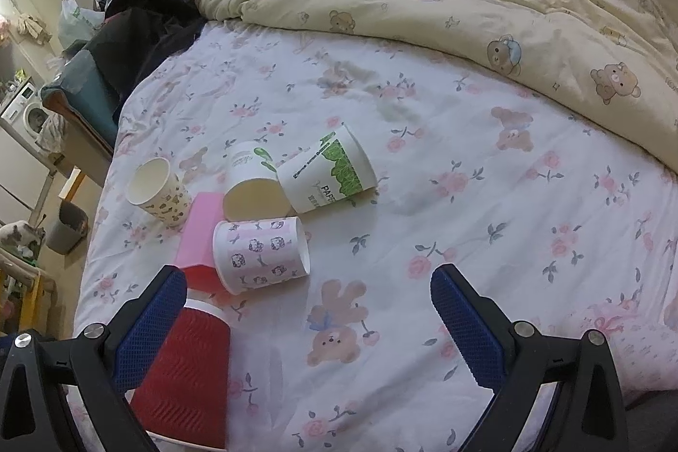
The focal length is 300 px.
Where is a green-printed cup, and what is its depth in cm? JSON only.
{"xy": [335, 170], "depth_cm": 26.5}
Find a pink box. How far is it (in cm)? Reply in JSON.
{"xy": [195, 248], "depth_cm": 25.8}
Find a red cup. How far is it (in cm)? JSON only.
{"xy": [179, 403], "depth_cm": 15.7}
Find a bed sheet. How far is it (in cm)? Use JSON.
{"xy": [479, 185], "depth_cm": 25.2}
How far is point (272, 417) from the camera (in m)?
0.188
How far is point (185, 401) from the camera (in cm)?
16.0
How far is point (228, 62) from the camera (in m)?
0.583
